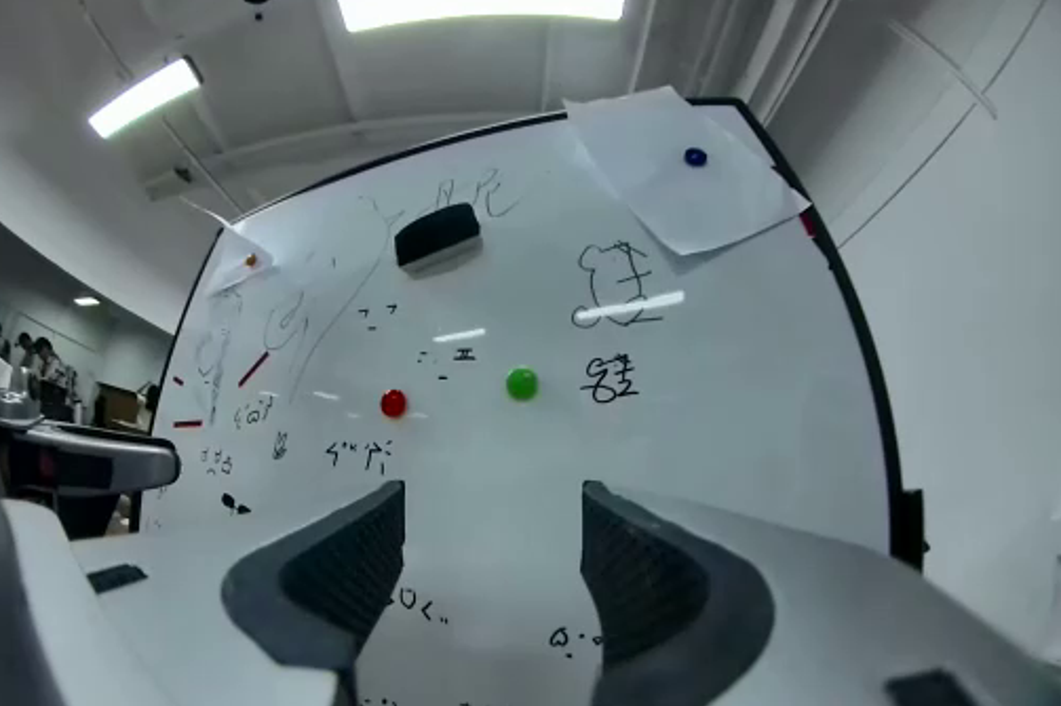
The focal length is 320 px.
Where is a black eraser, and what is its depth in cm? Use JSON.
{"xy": [452, 230], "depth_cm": 37.1}
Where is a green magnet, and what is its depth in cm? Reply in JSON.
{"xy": [522, 384], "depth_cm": 29.7}
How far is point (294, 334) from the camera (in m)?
0.43
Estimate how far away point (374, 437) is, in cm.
32.6
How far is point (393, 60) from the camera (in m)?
1.71
